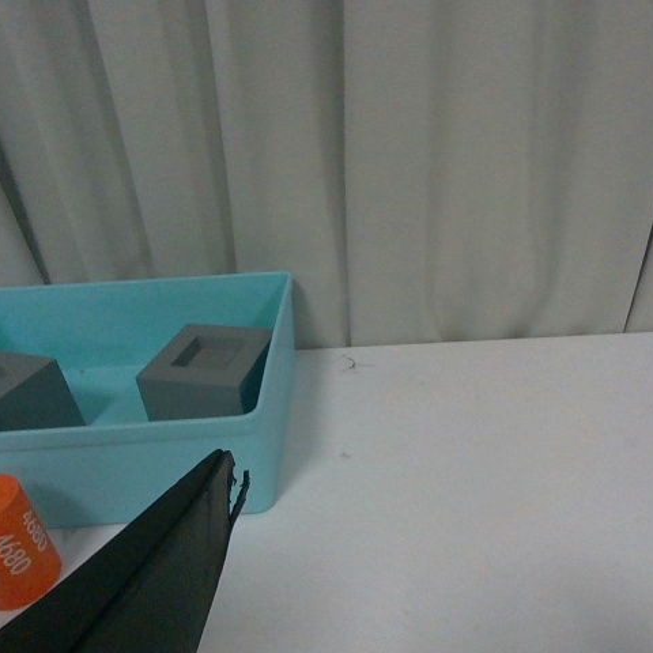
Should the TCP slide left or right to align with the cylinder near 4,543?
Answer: left
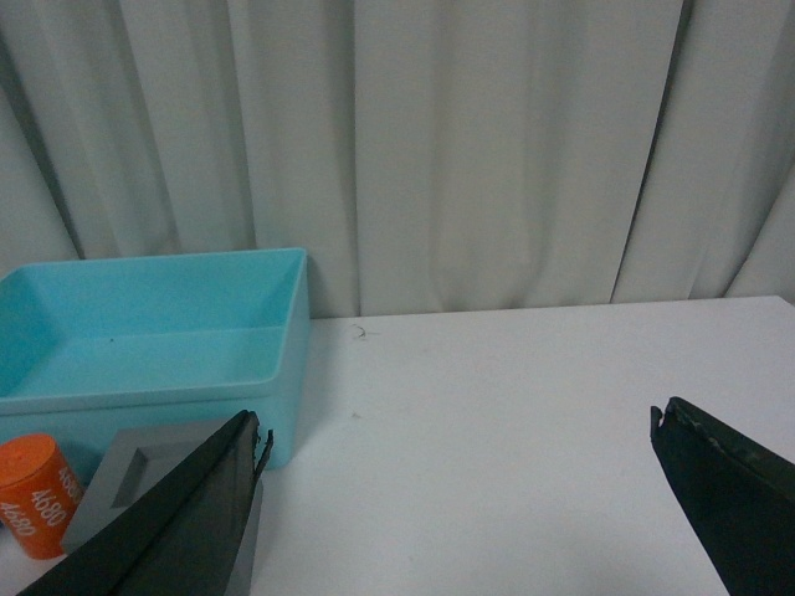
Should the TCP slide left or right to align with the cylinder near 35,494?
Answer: left
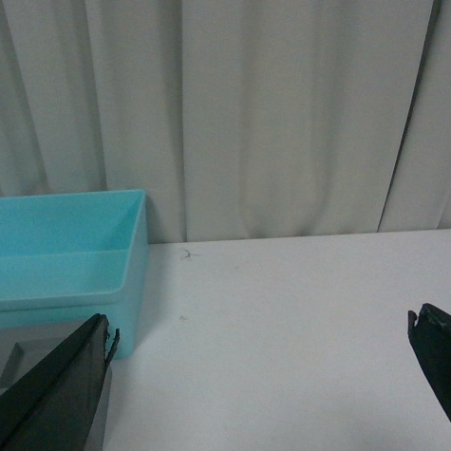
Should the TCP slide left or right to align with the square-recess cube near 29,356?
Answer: left
